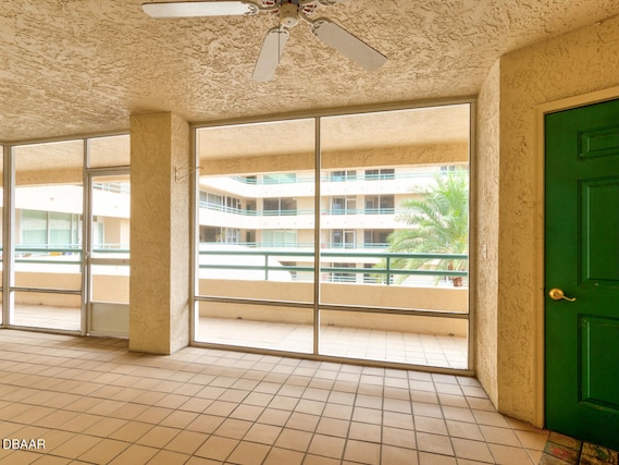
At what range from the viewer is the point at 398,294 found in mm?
4574

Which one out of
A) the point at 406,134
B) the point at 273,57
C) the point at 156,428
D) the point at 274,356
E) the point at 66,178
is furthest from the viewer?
the point at 66,178

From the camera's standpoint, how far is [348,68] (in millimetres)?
2497

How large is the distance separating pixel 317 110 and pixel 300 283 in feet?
8.57

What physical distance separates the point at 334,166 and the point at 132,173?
2.93 meters

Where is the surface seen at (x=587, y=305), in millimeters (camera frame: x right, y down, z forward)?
(1792, 469, 2030)

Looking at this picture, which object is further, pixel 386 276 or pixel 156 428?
pixel 386 276

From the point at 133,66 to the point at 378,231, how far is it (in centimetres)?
456

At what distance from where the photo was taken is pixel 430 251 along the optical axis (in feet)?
16.0

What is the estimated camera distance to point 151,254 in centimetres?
344

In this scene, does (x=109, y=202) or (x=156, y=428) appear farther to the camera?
(x=109, y=202)

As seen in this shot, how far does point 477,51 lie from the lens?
2.28m

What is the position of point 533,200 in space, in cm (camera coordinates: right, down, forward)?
(159, -22, 224)

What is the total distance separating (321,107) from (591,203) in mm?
2382

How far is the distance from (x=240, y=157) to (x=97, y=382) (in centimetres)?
384

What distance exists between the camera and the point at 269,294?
196 inches

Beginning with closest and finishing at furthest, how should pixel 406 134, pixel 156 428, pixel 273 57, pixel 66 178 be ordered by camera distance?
pixel 273 57 → pixel 156 428 → pixel 406 134 → pixel 66 178

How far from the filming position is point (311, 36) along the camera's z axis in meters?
2.10

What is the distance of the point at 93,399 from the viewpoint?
2.47 metres

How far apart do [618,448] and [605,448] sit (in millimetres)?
64

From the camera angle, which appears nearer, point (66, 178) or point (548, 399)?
point (548, 399)

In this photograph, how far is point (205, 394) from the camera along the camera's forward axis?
8.43ft

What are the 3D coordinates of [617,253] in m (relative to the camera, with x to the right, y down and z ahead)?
(1.89, 0.13, 1.94)
